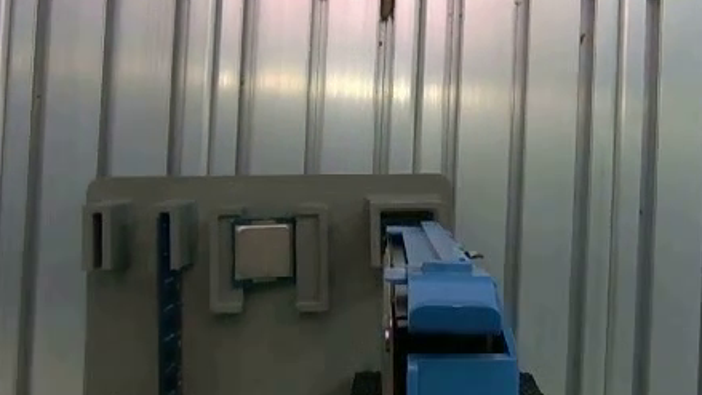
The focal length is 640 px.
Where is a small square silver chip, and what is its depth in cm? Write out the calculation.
Pixel: (261, 250)
Edge pixels: (234, 251), (293, 251)
Size in the image = 293 - 234 = 59 px
Physical size ≈ 3.2 cm
Depth = focal length * physical size / size in the image = 640 * 3.2 / 59 = 34.7 cm
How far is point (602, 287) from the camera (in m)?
0.375
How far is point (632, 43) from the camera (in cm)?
38.0
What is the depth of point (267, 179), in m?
0.361
